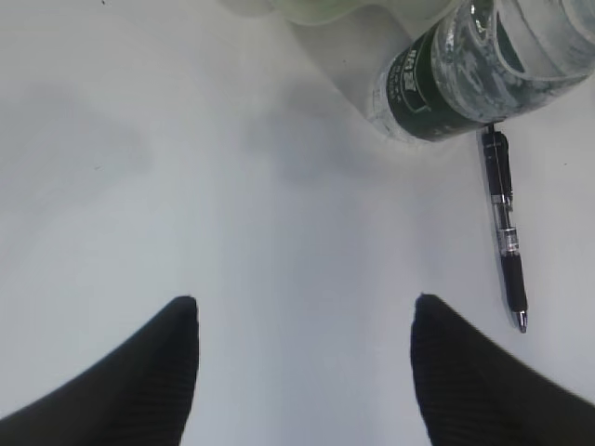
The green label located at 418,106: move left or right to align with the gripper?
left
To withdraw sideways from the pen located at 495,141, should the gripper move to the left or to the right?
left
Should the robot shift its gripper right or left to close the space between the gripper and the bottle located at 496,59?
right
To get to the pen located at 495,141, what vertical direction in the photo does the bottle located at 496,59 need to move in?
down
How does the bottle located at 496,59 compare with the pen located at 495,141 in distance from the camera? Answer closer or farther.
closer
